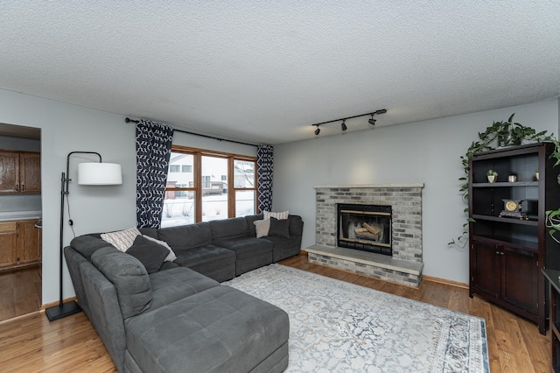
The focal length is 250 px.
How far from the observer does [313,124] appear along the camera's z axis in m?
4.19

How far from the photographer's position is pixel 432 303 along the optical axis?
10.2 feet

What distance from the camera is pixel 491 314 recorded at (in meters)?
2.80

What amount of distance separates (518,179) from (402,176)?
142 centimetres

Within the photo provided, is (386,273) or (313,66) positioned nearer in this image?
(313,66)

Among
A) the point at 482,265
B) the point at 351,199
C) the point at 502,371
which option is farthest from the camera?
the point at 351,199

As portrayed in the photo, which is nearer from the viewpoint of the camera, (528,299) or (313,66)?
(313,66)

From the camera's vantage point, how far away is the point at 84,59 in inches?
81.4

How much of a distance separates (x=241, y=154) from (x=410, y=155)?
132 inches

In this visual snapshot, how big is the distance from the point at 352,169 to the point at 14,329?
5031mm

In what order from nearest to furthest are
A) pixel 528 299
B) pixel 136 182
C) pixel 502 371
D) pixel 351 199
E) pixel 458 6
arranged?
1. pixel 458 6
2. pixel 502 371
3. pixel 528 299
4. pixel 136 182
5. pixel 351 199

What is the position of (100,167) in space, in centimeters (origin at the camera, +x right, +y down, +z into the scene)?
(-215, -22, 294)

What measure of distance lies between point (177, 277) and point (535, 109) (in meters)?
4.78

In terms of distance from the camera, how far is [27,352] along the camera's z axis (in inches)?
86.3

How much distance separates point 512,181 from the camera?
282 centimetres

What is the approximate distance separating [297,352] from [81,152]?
3.53 metres

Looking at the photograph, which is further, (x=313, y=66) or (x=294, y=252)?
(x=294, y=252)

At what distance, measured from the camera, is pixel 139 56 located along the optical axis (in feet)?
6.66

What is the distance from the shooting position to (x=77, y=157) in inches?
128

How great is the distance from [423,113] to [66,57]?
13.6ft

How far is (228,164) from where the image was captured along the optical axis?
5.35 meters

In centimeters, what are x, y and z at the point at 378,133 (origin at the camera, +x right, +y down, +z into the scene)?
(177, -95, 443)

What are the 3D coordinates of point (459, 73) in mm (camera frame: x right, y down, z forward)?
(1695, -1068, 2322)
